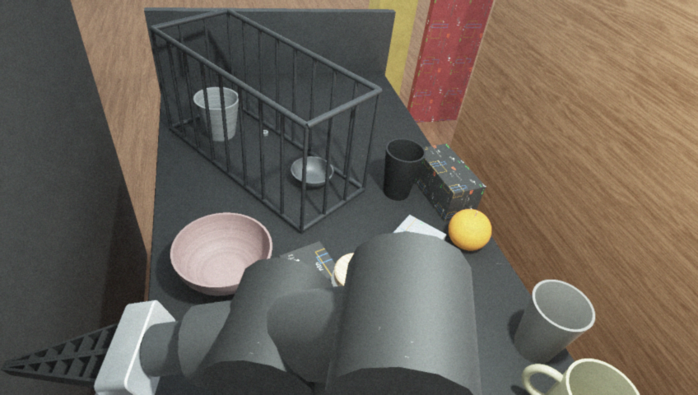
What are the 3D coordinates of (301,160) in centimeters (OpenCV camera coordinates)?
(-9.1, -7.2, 86.0)

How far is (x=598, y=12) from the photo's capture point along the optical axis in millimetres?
889

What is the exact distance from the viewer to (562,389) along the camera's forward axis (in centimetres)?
51.0

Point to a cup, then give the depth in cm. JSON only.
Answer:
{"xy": [560, 309], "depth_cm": 61.7}

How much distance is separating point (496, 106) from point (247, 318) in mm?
1080

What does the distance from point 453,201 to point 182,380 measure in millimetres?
500

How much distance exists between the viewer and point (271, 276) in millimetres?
375

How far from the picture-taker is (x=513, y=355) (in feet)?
2.052

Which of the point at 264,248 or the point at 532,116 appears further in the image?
the point at 532,116

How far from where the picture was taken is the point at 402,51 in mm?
1968

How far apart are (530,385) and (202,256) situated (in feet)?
1.611

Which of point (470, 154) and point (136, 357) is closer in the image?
point (136, 357)

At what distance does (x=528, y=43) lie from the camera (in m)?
1.097

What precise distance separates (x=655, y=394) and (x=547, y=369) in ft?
1.669

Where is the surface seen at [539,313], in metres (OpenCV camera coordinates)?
(0.238, 0.144, 0.559)

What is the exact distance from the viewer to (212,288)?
592mm

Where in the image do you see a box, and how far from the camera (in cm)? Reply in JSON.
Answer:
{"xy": [448, 182], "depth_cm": 78.7}

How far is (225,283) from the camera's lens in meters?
0.660

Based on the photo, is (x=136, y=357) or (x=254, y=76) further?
(x=254, y=76)
